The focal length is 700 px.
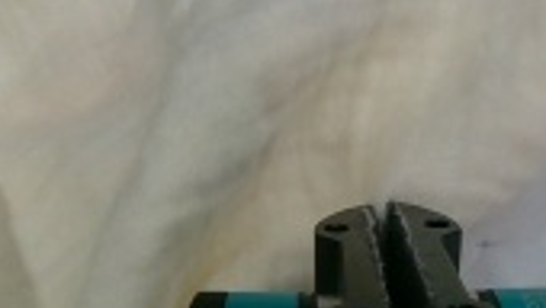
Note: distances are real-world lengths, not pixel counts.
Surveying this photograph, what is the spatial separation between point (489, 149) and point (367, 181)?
19mm

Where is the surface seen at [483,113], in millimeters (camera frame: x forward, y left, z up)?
(103, -31, 6)

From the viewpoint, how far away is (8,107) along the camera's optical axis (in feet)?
0.470

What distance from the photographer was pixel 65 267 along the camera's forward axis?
11.4 cm

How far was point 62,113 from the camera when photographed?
0.448ft

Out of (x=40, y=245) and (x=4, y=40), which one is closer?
(x=40, y=245)

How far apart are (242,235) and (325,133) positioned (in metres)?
0.022

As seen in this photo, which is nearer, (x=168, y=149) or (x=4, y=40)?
(x=168, y=149)

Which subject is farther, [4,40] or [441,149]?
[4,40]

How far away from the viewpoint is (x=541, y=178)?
106 mm

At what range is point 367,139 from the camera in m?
0.111

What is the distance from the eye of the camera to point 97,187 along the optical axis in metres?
0.121

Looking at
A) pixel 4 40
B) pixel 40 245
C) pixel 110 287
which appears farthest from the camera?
pixel 4 40

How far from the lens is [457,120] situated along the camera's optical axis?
105 mm

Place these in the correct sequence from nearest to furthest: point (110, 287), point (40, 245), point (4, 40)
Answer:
point (110, 287)
point (40, 245)
point (4, 40)

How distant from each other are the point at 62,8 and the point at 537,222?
0.345ft

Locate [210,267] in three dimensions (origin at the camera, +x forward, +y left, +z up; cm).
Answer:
(10.1, 0.9, -1.7)

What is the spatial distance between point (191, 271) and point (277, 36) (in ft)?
0.128

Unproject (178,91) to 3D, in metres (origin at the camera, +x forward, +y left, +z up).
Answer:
(0.111, 0.014, 0.009)

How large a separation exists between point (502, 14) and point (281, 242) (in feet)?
0.168

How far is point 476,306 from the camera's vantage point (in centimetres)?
7.5

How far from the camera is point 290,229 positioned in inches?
4.14

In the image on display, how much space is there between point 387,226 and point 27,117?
78mm
